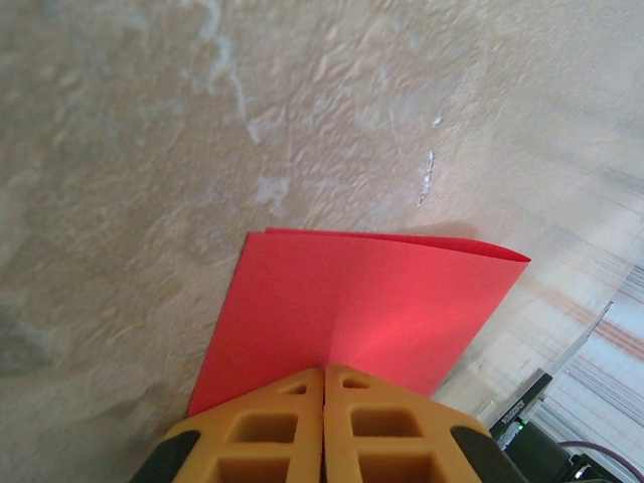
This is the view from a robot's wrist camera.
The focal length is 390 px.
Distance of the spot at 595,382 from the lens? Round it.
From where the picture was taken, the spot at 595,382 is about 26 in away.

Find the depth of the spot at 617,326. Round it.
Relative to the camera, the spot at 617,326 sits at a depth of 24 in.

For this image, determine the depth of the spot at 616,159. Round it.
The spot at 616,159 appears at a camera distance of 7 in.

Camera distance of the spot at 396,258? Round it.
The spot at 396,258 appears at a camera distance of 3 in.

Could you estimate how far the spot at 424,311 is from the camera? Round it.
The distance between the lens and the spot at 424,311 is 4 in.

Tell me how far into the scene the spot at 431,290 sits, measured from the camera. Round it.
The spot at 431,290 lies at roughly 4 in from the camera.

